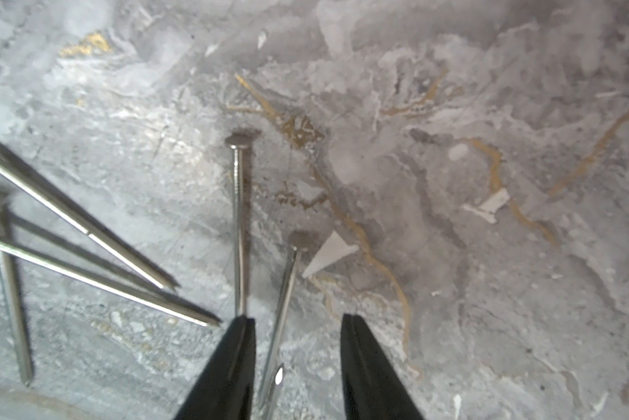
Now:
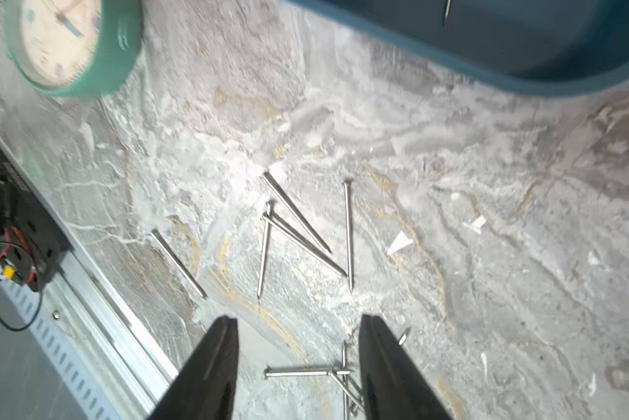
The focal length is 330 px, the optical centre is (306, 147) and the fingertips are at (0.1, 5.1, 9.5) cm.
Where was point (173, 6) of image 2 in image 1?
out of view
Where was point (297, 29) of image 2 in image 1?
out of view
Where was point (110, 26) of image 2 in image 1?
out of view
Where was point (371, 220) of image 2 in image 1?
[268, 215]
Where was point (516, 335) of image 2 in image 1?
[513, 366]
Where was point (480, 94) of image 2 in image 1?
out of view
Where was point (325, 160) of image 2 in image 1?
[131, 74]
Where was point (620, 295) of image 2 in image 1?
out of view
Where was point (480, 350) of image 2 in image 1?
[454, 392]
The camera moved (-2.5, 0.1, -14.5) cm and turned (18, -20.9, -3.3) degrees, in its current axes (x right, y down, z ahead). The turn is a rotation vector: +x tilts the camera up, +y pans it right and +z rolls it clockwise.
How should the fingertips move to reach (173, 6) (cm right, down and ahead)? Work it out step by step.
Match in image 1: out of view, so can't triangulate
Estimated depth ≈ 27.8 cm
Right of the camera ≈ -11.2 cm
Down from the camera ≈ -11.1 cm
Offset = (right, down, depth) − fingertips = (-11.2, -11.1, 27.8) − (0.1, 5.1, 9.5) = (-11.3, -16.2, 18.3) cm
Would the fingertips close on that exact spot? no
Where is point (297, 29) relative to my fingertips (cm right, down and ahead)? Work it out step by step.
Match in image 1: out of view, so can't triangulate
Estimated depth ≈ 24.1 cm
Right of the camera ≈ -0.7 cm
Down from the camera ≈ -8.0 cm
Offset = (right, down, depth) − fingertips = (-0.7, -8.0, 24.1) − (0.1, 5.1, 9.5) = (-0.8, -13.1, 14.6) cm
Would the fingertips close on that exact spot? no
